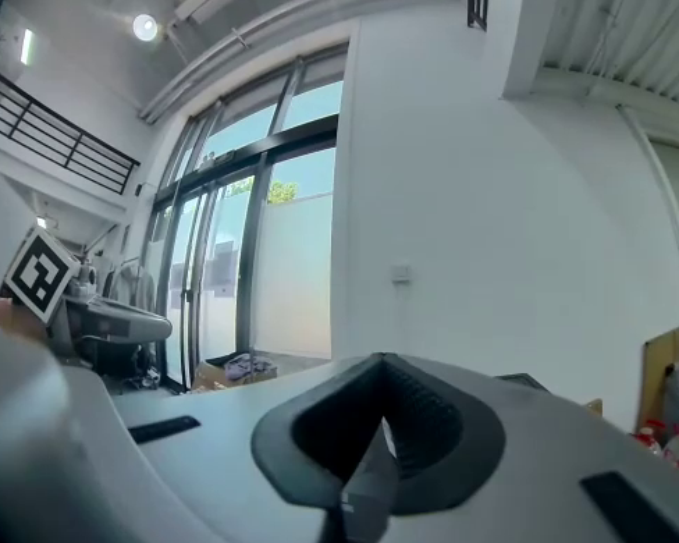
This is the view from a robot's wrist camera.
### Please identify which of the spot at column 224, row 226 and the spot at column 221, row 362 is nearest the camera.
the spot at column 221, row 362

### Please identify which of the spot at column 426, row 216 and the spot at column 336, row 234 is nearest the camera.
the spot at column 426, row 216

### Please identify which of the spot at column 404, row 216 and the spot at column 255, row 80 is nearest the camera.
the spot at column 404, row 216

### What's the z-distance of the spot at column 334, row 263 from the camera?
1137 mm

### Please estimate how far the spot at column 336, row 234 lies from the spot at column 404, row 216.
386 mm

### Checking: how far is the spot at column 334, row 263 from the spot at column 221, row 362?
974 mm

